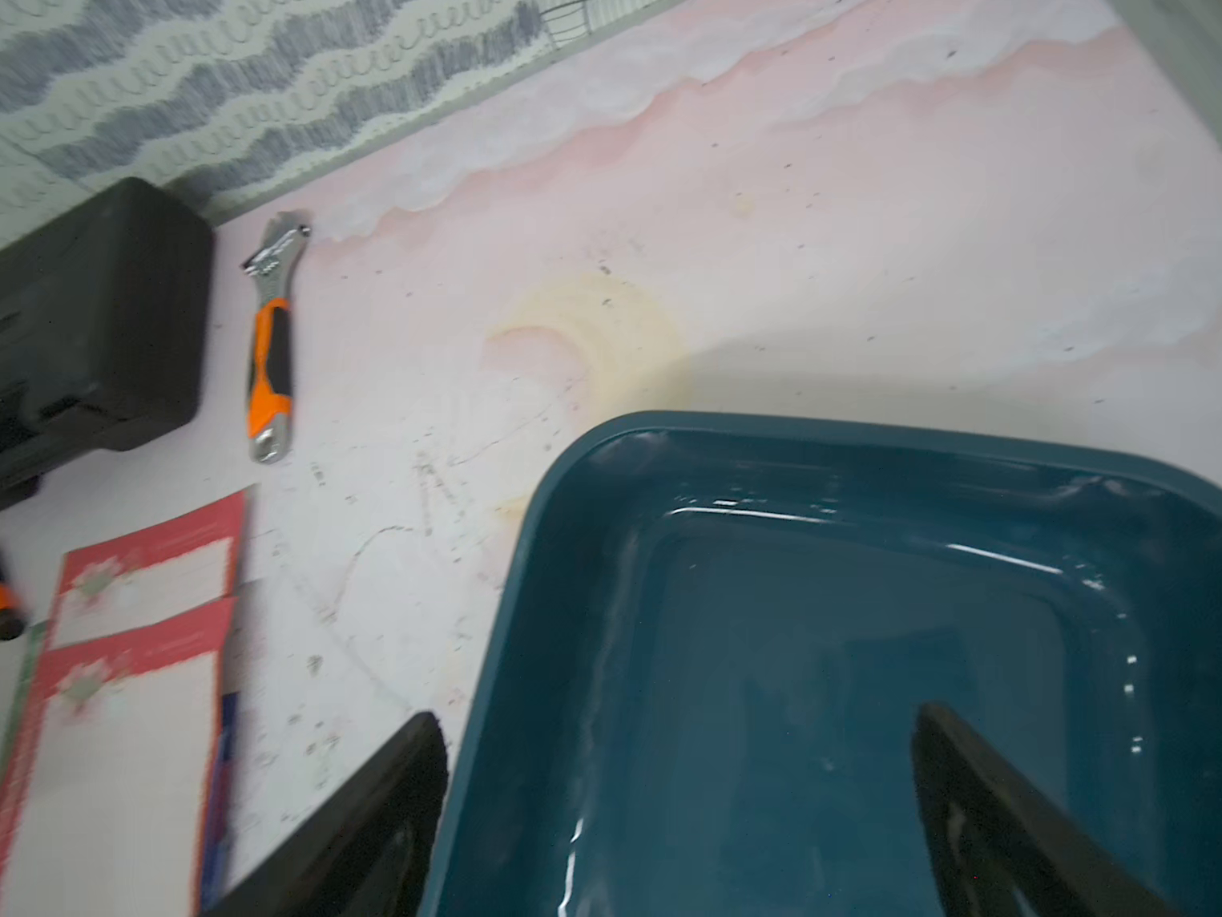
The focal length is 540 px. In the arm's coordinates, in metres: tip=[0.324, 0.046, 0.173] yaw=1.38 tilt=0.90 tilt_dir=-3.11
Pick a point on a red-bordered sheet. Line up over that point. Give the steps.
Red-bordered sheet: pixel (93, 845)
Going straight down, the gripper lands at: (769, 708)
Error right in the picture ≈ -0.380 m
Error up in the picture ≈ -0.070 m
Picture right, in the arm's axes = (cos(yaw), sin(yaw)) = (cos(1.38), sin(1.38)) = (0.190, 0.982)
Picture up, in the arm's axes = (-sin(yaw), cos(yaw)) = (-0.982, 0.190)
Move = error right × picture right + error up × picture up = -0.380 × (0.190, 0.982) + (-0.070) × (-0.982, 0.190) = (-0.003, -0.386) m
New position = tip + move = (0.324, 0.046) + (-0.003, -0.386) = (0.321, -0.340) m
Length of the move = √((-0.003)² + (-0.386)²) = 0.386 m
Lined up before moving (within 0.02 m)? 0.386 ≥ 0.02, so no
